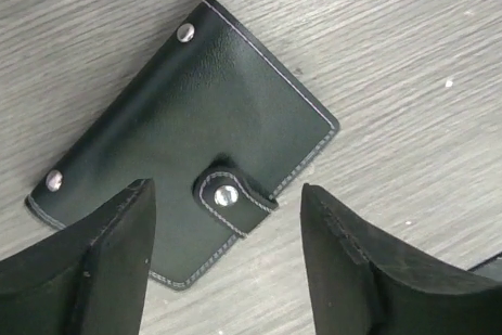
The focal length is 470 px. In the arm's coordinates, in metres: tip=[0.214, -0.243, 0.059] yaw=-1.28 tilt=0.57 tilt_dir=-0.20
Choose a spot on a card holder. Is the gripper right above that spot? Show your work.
Card holder: at (213, 127)
Where the gripper would land: (197, 147)
Gap right in the picture ≈ 0.006 m
Gap up in the picture ≈ 0.007 m
Picture right, in the arm's axes = (cos(yaw), sin(yaw)) = (cos(-1.28), sin(-1.28)) = (0.287, -0.958)
Picture up, in the arm's axes = (-sin(yaw), cos(yaw)) = (0.958, 0.287)
Move = gap right * picture right + gap up * picture up = 0.006 * (0.287, -0.958) + 0.007 * (0.958, 0.287) = (0.008, -0.004) m
New position = tip + move = (0.214, -0.243) + (0.008, -0.004) = (0.222, -0.247) m
Distance to move = sqrt(0.008^2 + (-0.004)^2) = 0.009 m
Lined up (within 0.02 m)? 0.009 < 0.02, so yes
